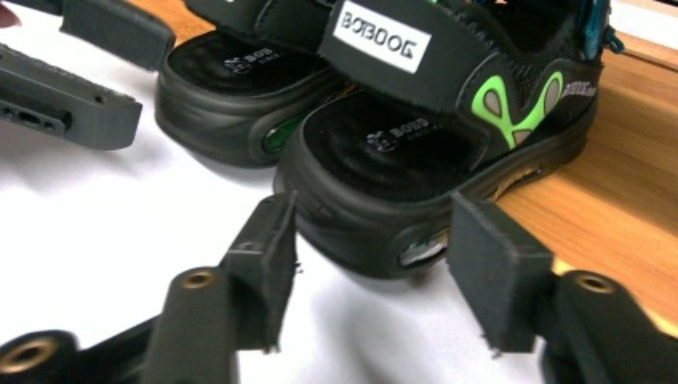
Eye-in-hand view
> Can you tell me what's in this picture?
A pair of black sandals with green accents sits on a white surface beside a wood-toned one, with dark gripper jaws in the foreground and another dark gripper-like device at the upper left.
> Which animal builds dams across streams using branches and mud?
The beaver.
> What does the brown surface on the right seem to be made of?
It looks like wood, or something with a wood-grain finish.
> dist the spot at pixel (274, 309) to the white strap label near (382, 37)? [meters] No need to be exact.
0.07m.
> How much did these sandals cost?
I can't tell the price of the sandals from a photo.
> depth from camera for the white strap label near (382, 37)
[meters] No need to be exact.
0.09m.
